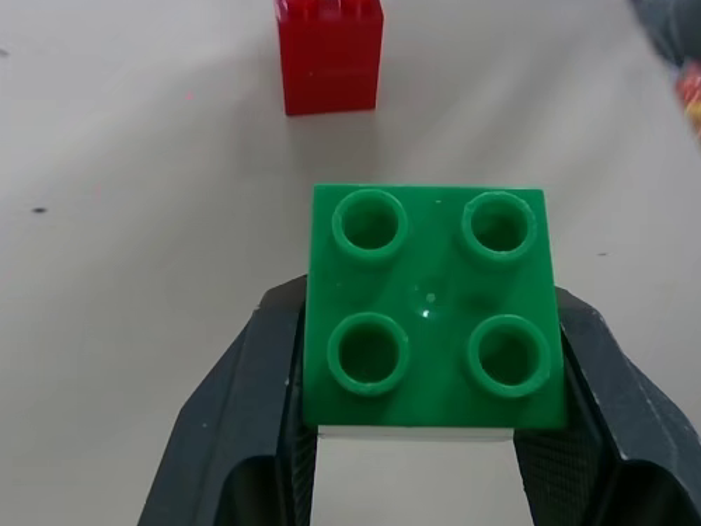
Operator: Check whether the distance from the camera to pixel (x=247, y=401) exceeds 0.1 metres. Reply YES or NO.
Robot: NO
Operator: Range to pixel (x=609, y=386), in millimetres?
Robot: Close to 65 millimetres.
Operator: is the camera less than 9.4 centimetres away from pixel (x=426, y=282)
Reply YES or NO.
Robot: YES
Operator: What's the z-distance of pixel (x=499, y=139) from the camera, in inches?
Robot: Somewhere near 7.1 inches.
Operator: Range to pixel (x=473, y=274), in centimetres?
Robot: Roughly 7.3 centimetres from the viewpoint.
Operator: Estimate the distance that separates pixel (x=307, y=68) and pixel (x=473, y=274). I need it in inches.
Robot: Close to 4.9 inches.
